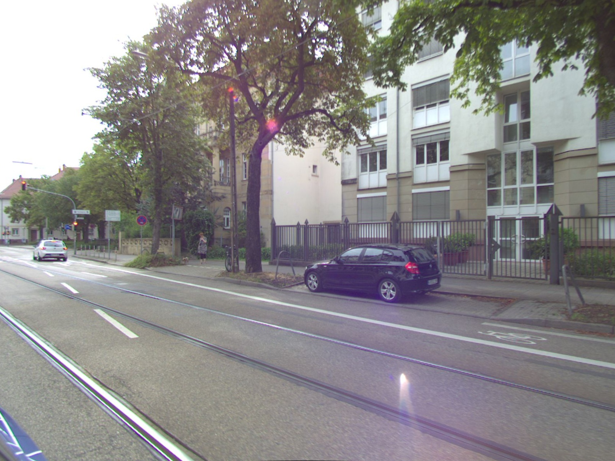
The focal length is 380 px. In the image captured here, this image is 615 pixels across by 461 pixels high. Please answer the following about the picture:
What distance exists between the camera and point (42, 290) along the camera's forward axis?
12.0 metres

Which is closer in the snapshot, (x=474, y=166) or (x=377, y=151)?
(x=474, y=166)

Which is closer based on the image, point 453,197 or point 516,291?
point 516,291

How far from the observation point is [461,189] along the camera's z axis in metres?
19.2

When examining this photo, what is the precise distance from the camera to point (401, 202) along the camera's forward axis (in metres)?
21.5

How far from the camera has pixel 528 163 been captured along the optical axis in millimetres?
19643

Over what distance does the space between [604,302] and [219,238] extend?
26.9 meters

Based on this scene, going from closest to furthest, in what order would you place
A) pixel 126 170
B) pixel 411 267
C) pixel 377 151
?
pixel 411 267 < pixel 377 151 < pixel 126 170

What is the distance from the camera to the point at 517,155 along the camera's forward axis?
19.2 meters

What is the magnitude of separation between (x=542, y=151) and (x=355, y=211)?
10236 millimetres

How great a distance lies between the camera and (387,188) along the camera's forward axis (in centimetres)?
2216

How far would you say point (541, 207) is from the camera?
17280mm

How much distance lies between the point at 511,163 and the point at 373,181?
7.37 meters

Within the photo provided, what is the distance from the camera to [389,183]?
22.1 metres

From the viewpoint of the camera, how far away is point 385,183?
22.5 meters

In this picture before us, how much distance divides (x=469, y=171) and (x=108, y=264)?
2329cm

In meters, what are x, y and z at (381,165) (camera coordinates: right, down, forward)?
(4.75, -4.01, 24.49)

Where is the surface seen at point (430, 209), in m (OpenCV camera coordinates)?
(6.54, -1.07, 20.37)

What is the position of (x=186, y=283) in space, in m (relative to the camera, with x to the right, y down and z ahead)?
(-4.59, 1.97, 14.58)

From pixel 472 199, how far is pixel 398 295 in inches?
459

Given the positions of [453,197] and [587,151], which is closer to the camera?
[587,151]

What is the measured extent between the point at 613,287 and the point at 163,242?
26.4m

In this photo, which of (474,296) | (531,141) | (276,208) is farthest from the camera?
(276,208)
